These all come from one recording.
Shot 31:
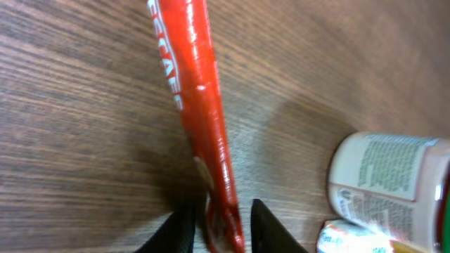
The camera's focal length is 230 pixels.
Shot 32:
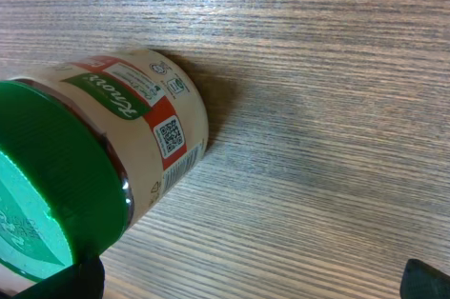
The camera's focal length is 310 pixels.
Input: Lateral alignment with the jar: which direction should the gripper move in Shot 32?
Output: left
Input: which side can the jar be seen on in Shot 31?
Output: right
